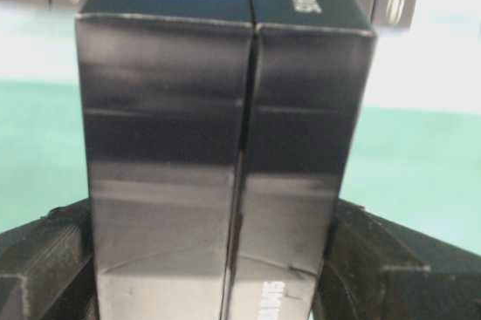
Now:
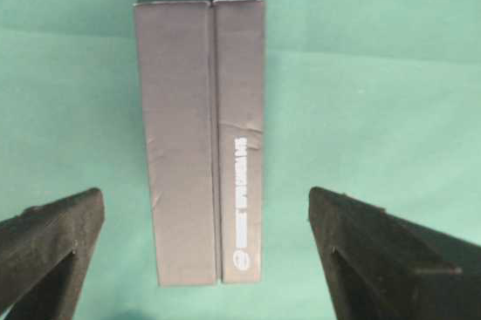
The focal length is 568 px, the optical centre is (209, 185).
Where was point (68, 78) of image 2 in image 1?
hidden
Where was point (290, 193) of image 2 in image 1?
hidden
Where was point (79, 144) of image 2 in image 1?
hidden
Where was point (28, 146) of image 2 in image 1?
hidden
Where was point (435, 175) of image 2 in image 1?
hidden
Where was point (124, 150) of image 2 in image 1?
hidden
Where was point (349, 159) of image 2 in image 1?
hidden
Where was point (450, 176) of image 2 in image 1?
hidden
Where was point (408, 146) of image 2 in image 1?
hidden
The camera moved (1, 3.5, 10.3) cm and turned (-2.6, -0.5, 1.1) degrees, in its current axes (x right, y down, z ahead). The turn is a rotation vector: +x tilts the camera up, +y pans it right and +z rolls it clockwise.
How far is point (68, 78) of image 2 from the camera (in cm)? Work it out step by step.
Same point in image 1: hidden, so can't triangulate
Depth by eye ≈ 33.7 cm
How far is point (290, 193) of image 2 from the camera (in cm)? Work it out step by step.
Same point in image 1: hidden, so can't triangulate
Depth by eye ≈ 37.2 cm
